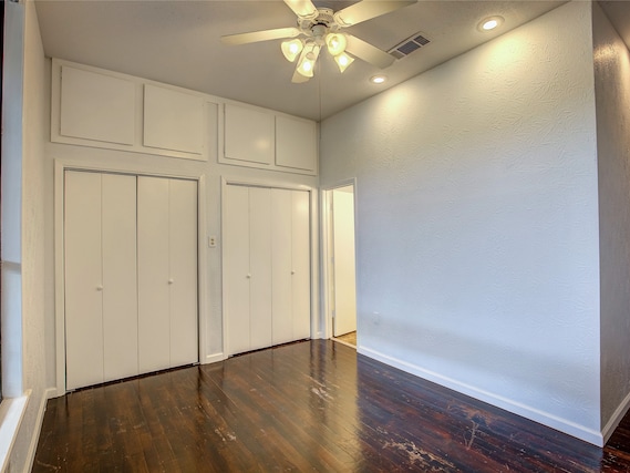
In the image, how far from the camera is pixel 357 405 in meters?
2.56

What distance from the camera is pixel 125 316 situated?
313 cm

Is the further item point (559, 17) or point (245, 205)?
point (245, 205)

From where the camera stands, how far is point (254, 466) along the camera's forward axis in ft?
6.22

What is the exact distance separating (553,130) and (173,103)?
3225 millimetres

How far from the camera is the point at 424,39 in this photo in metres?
2.55

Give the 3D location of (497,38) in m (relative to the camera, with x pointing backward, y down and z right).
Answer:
(-2.51, -1.49, 1.38)

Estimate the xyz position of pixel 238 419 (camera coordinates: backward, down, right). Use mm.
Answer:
(-2396, 1301, -543)

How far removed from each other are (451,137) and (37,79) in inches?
122

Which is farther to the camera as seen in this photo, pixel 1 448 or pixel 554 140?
pixel 554 140

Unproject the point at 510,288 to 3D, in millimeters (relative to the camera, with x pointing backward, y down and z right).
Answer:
(-2440, 381, 1437)

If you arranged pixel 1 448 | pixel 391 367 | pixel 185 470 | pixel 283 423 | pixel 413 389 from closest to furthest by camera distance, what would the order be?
1. pixel 1 448
2. pixel 185 470
3. pixel 283 423
4. pixel 413 389
5. pixel 391 367

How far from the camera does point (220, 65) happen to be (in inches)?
116

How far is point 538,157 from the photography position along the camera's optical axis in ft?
7.51

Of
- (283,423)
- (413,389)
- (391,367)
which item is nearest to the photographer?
(283,423)

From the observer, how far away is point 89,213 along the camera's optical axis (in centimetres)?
296

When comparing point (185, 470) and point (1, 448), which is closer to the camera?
point (1, 448)

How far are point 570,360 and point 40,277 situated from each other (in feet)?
12.3

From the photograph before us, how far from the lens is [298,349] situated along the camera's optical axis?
3.90 meters

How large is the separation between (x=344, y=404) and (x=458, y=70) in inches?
112

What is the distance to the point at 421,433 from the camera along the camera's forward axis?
2187 mm

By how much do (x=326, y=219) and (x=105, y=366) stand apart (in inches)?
108

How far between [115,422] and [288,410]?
1.21 metres
